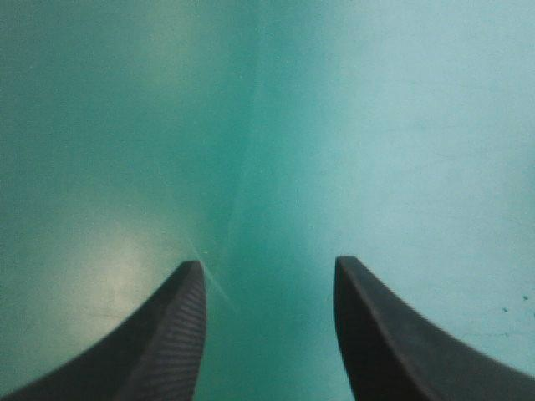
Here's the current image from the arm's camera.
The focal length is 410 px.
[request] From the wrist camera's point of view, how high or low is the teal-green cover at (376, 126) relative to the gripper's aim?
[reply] 1.2 centimetres up
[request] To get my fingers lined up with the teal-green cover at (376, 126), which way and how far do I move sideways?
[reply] 6.9 centimetres to the right
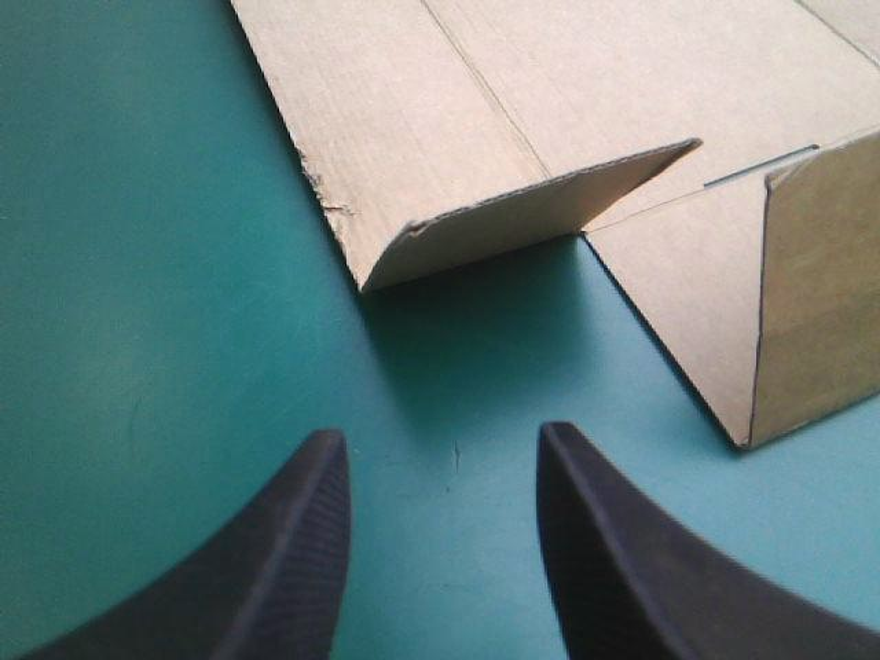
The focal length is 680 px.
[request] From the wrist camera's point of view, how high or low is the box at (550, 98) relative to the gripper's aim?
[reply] 4.5 centimetres up
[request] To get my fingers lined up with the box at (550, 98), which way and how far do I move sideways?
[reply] 5.5 centimetres to the right
